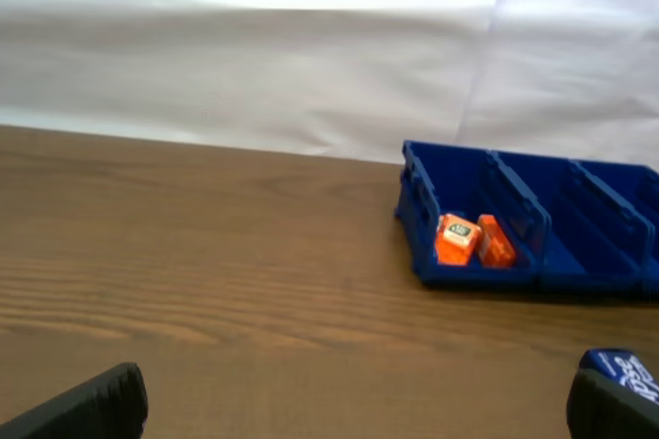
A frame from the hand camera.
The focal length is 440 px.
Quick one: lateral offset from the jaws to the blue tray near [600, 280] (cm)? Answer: right by 20.7 cm
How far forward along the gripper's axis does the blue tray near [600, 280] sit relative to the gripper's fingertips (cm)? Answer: about 27.1 cm
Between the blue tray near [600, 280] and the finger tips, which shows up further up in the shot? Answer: the blue tray near [600, 280]
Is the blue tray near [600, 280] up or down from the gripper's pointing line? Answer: down
